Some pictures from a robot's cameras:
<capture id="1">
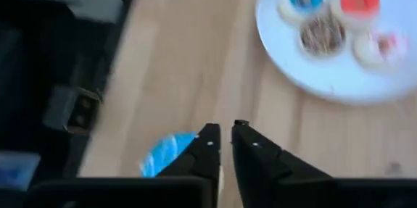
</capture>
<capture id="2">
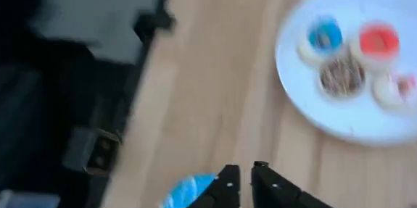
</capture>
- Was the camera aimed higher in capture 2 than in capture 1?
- yes
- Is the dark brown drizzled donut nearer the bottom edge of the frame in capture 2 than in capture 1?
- yes
